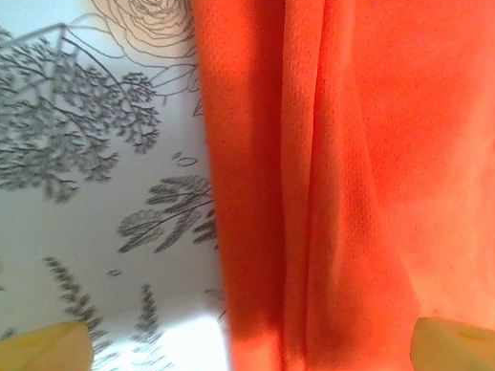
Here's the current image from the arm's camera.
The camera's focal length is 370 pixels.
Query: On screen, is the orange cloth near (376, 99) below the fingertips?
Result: no
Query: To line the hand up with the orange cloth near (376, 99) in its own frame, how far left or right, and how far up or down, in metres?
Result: 0.044 metres right and 0.047 metres up
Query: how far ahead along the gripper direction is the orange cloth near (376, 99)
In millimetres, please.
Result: approx. 63 millimetres
